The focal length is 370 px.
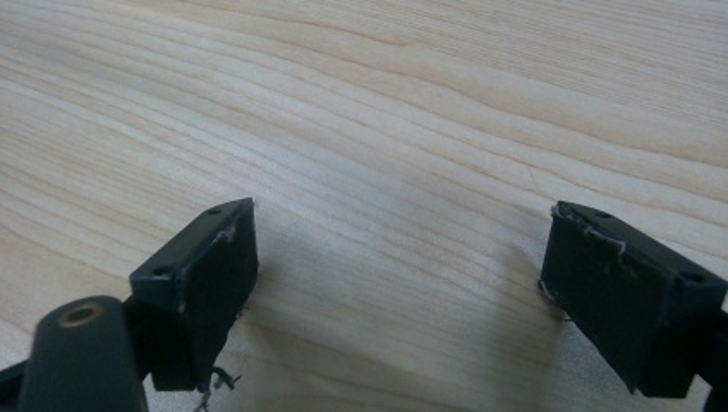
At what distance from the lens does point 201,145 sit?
0.123 meters

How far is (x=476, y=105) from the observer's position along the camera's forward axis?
0.428 feet

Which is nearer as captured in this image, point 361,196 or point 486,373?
point 486,373

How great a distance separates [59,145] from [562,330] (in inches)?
6.43

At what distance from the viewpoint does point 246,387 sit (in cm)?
9.0

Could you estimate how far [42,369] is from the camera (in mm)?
46

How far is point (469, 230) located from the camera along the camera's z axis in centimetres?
10.9

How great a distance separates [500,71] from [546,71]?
0.017 meters

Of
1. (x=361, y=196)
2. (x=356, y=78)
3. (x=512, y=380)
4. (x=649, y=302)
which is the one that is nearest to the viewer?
(x=649, y=302)

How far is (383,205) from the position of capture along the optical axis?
112mm

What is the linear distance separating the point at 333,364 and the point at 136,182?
0.271ft

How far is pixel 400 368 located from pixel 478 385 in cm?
1.9

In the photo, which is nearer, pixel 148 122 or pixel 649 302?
pixel 649 302

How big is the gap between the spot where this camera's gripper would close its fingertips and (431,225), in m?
0.012

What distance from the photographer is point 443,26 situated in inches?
5.90

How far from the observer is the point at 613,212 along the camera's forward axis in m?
0.111

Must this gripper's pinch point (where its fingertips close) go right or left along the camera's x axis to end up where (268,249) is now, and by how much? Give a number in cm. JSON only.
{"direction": "left", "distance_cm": 3.6}

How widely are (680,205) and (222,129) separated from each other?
14.7 cm

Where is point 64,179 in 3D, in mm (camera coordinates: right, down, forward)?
(-94, -8, 117)

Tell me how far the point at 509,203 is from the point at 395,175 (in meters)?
0.035

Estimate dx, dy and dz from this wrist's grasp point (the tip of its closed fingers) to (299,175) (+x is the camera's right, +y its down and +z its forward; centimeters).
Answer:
(-2.9, -1.6, 0.5)

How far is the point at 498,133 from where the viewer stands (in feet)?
0.410

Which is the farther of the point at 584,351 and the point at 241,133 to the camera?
the point at 241,133

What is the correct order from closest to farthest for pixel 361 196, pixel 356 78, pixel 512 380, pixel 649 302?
pixel 649 302
pixel 512 380
pixel 361 196
pixel 356 78

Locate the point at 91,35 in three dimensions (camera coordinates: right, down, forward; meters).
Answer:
(-0.109, -0.068, 0.148)

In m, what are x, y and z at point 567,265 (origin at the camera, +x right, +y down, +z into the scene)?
(0.045, 0.013, 0.082)

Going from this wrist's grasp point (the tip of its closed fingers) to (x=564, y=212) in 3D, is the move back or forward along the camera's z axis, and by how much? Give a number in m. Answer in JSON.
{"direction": "back", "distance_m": 0.028}
